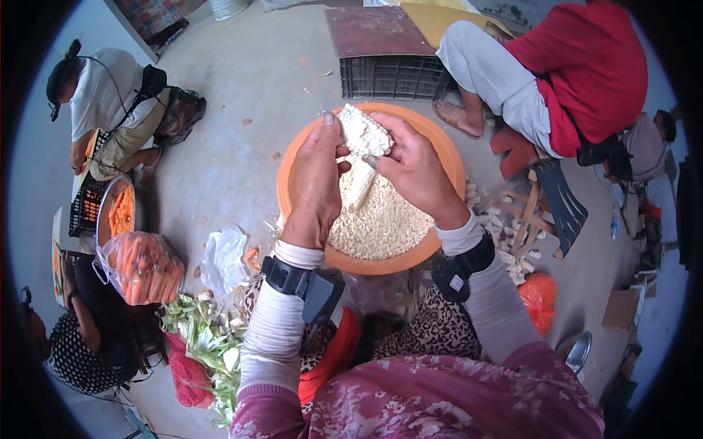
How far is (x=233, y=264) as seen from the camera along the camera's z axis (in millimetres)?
733

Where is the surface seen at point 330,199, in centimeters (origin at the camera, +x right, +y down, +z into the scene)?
(-2.4, -1.5, 24.3)

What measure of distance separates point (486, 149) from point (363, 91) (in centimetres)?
57.3

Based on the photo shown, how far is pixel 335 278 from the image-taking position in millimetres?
224

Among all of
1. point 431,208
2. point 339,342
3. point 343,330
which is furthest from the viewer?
point 343,330

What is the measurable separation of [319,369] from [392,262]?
1.221 feet

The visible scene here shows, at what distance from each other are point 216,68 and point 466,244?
1.467 m

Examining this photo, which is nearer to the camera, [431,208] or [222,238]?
[431,208]

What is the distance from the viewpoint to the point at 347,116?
0.804ft

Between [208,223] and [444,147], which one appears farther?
[208,223]

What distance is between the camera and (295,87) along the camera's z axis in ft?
2.929

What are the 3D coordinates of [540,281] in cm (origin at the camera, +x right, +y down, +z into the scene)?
(74.1, 26.7, 62.3)

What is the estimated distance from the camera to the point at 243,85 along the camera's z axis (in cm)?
89.9

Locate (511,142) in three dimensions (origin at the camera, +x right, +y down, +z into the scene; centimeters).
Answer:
(59.2, -26.7, 65.7)

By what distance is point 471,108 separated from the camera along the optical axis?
70.2 centimetres

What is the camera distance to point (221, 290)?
0.706 meters

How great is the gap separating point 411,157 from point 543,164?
0.564 meters

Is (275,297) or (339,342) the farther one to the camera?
(339,342)

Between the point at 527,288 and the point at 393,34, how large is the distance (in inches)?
42.29

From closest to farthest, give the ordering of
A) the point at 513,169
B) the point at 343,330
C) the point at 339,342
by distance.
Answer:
the point at 339,342, the point at 343,330, the point at 513,169

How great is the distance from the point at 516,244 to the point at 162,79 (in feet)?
5.251

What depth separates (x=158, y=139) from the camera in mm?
834

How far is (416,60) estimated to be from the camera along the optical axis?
0.637m
